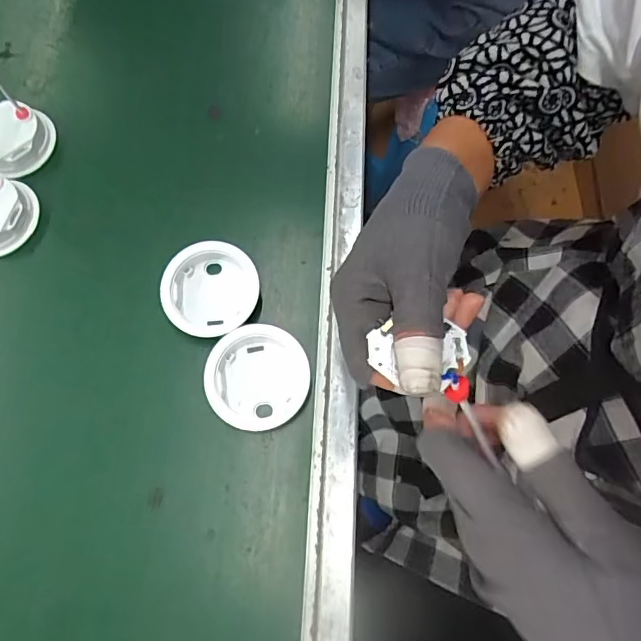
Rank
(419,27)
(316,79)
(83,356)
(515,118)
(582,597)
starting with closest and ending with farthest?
(582,597), (515,118), (83,356), (316,79), (419,27)

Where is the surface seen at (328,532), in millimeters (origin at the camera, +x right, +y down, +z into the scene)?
(4, 137, 341)

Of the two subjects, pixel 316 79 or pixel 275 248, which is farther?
pixel 316 79

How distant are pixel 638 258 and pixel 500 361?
163mm

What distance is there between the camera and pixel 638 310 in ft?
0.95

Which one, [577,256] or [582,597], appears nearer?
[582,597]

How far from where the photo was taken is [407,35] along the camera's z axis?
662 mm

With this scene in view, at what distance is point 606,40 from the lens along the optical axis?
0.30 meters

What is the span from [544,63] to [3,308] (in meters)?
0.43

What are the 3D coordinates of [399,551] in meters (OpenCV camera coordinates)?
(0.080, 0.237, 0.546)

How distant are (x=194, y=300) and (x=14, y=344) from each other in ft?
0.48

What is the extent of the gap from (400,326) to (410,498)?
0.35 m

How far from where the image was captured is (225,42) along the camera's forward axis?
0.45m

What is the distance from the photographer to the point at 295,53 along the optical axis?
0.45m

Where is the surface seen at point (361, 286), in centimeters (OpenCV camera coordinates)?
(2.1, -1.9, 26.4)

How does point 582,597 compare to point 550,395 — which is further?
point 550,395

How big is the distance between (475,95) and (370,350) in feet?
0.57

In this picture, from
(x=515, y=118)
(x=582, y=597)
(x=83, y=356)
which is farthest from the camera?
(x=83, y=356)

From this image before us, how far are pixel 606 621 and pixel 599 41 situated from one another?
1.020 ft

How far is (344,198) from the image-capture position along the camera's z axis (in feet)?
1.32

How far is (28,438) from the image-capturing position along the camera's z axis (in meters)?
0.37

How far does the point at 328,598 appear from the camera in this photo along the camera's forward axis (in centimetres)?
33.1

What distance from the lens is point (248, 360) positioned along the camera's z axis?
1.218 ft
